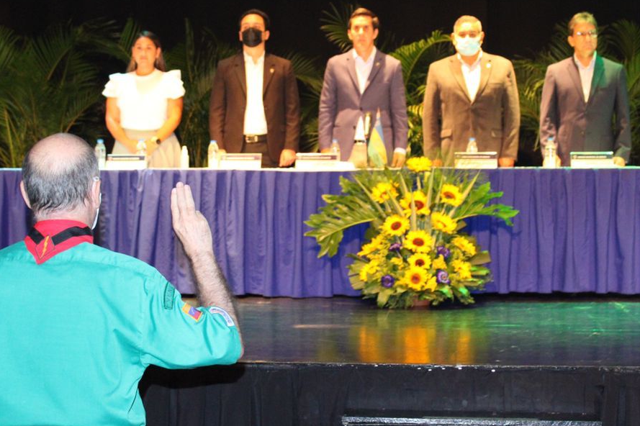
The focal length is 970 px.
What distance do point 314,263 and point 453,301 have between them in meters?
0.70

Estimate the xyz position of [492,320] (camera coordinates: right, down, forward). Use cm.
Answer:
(71, 44, 397)

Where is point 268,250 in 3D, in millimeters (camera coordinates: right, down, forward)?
(-247, 180, 4699)

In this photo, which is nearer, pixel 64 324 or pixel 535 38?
pixel 64 324

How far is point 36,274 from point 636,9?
21.9 ft

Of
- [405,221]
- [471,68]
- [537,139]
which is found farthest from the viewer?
[537,139]

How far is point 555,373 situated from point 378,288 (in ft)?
5.17

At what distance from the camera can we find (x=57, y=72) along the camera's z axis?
7521 mm

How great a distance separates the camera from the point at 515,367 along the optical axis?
114 inches

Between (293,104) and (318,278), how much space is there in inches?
51.5

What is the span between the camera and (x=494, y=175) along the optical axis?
4602 millimetres

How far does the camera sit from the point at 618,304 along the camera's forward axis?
445 cm

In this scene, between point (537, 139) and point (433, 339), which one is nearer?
point (433, 339)

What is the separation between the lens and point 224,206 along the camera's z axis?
15.5 feet

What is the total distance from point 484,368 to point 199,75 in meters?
4.61

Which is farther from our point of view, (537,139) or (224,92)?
(537,139)

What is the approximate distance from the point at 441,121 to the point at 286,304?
1624mm

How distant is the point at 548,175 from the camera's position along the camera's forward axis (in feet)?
15.0

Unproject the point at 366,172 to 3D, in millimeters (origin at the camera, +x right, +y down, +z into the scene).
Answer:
(212, -187, 4449)

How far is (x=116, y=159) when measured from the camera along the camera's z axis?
4.82m

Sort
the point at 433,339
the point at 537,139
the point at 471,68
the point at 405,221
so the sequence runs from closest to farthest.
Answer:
the point at 433,339, the point at 405,221, the point at 471,68, the point at 537,139

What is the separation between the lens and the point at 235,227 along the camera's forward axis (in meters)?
4.71

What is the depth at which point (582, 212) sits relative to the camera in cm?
457
